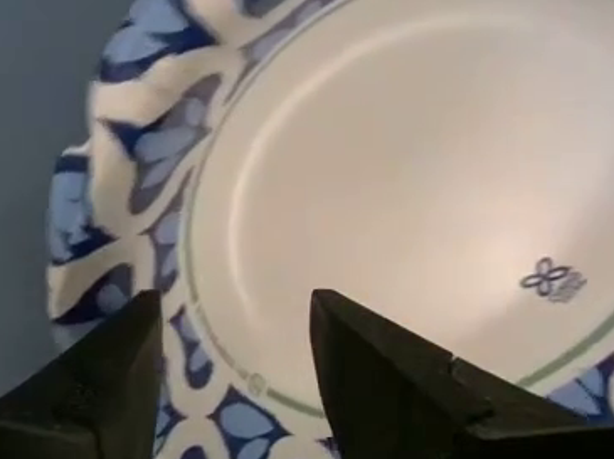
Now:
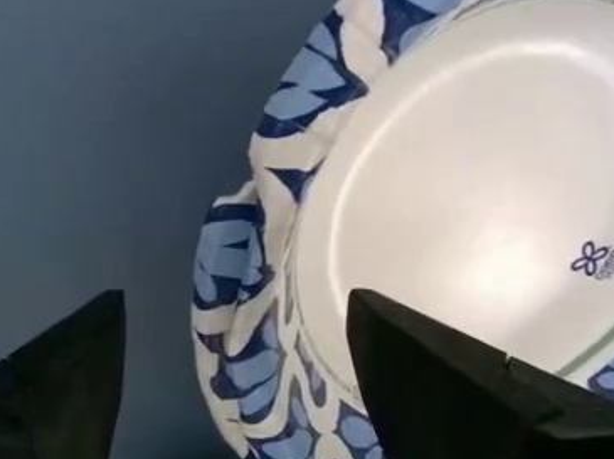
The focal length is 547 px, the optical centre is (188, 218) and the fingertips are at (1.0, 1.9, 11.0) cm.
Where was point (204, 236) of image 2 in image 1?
[54, 188]
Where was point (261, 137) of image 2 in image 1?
[96, 82]
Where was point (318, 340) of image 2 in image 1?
[217, 320]
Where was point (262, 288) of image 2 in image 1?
[94, 249]
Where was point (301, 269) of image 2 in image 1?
[196, 249]
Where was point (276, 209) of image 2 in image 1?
[107, 163]
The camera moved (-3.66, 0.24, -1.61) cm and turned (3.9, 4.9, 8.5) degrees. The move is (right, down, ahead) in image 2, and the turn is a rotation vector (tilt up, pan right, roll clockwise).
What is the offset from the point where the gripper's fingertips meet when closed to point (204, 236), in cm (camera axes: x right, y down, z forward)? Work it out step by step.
Same point in image 1: (54, 188)
Lens distortion: small
Corrected for the turn = (54, 188) rotated by (-3.9, -4.9, -8.5) degrees = (3, 249)
Shift in x = 3 - 204 = -201 px
Pixels from centre = 3 - 188 = -185 px
Depth = (focal length * move right - pixels from centre * move ahead) / shift = (547 * (-3.66) - (-185) * (-1.61)) / (-201) = (-2002.02 - 297.85) / (-201) = -2299.87 / (-201) = 11.4 cm
Right of the camera = (x - centre x) * depth / focal length = (204 - 188) * 11.4 / 547 = 0.3 cm
Down from the camera = (y - centre y) * depth / focal length = (236 - 218) * 11.4 / 547 = 0.4 cm
Offset = (right, down, depth) - fingertips = (0.3, 0.4, 11.4) - (1.0, 1.9, 11.0) = (-0.7, -1.5, 0.4) cm
Would the fingertips close on that exact spot? maybe
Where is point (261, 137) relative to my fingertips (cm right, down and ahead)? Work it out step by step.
Same point in image 1: (96, 82)
Lens distortion: small
Corrected for the turn = (96, 82) rotated by (-3.9, -4.9, -8.5) degrees = (32, 137)
Shift in x = 32 - 261 = -229 px
Pixels from centre = 32 - 188 = -156 px
Depth = (focal length * move right - pixels from centre * move ahead) / shift = (547 * (-3.66) - (-156) * (-1.61)) / (-229) = (-2002.02 - 251.16) / (-229) = -2253.18 / (-229) = 9.8 cm
Right of the camera = (x - centre x) * depth / focal length = (261 - 188) * 9.8 / 547 = 1.3 cm
Down from the camera = (y - centre y) * depth / focal length = (137 - 218) * 9.8 / 547 = -1.5 cm
Offset = (right, down, depth) - fingertips = (1.3, -1.5, 9.8) - (1.0, 1.9, 11.0) = (0.3, -3.4, -1.2) cm
Would the fingertips close on that exact spot? no
